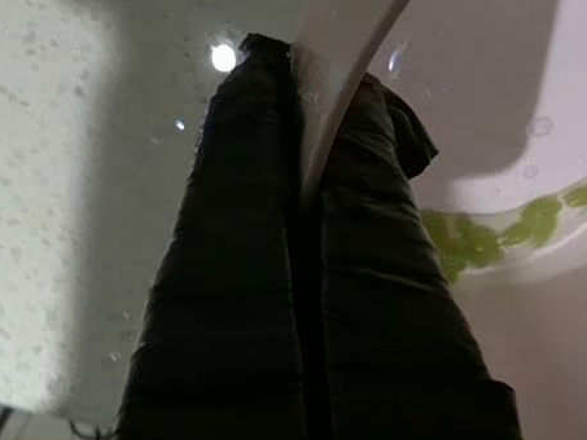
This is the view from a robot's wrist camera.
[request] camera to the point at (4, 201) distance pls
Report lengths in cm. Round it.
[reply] 28
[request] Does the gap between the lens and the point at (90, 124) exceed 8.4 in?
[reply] yes
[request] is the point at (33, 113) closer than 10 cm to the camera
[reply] no
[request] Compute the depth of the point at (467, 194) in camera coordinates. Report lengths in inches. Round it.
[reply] 8
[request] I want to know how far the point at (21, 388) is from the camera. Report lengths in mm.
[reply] 330
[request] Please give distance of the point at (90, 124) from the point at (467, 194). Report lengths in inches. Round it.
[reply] 5
